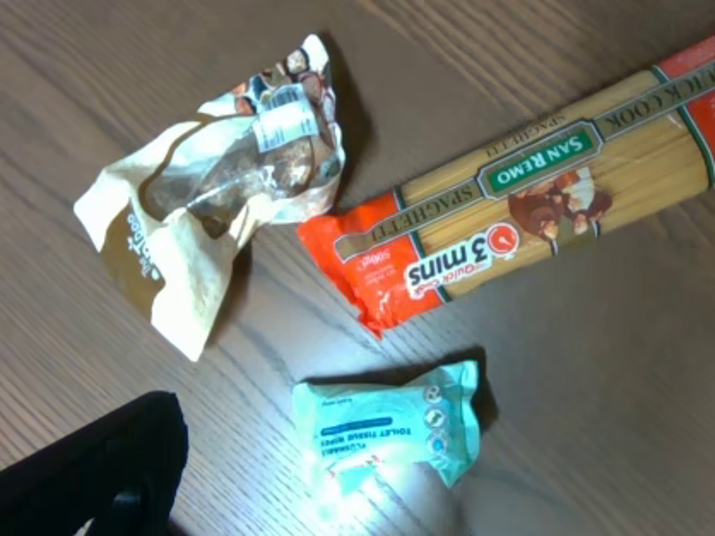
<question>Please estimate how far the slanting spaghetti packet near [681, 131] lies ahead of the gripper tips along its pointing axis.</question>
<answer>0.257 metres</answer>
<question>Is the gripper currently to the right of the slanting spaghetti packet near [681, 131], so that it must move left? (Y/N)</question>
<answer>N</answer>
